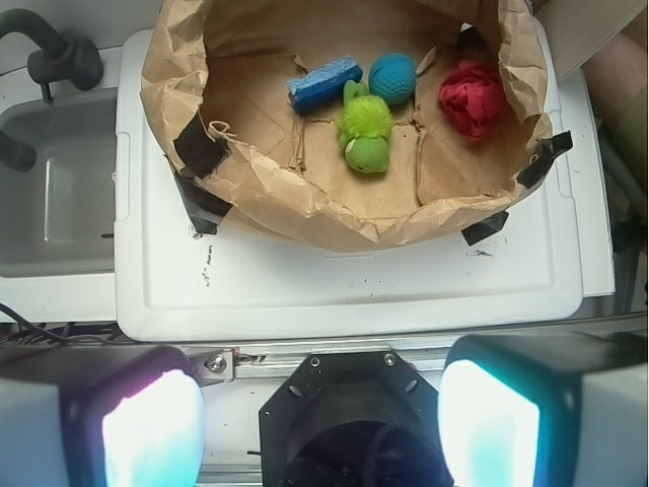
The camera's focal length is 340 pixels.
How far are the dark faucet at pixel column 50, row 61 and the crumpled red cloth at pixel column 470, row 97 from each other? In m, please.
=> 0.374
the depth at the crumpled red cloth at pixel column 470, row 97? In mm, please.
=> 245
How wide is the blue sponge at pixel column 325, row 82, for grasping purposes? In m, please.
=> 0.028
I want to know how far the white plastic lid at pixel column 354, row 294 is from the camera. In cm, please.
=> 28.5
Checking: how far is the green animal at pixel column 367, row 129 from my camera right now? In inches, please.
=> 10.4
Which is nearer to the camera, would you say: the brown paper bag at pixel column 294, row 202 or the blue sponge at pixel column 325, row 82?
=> brown paper bag
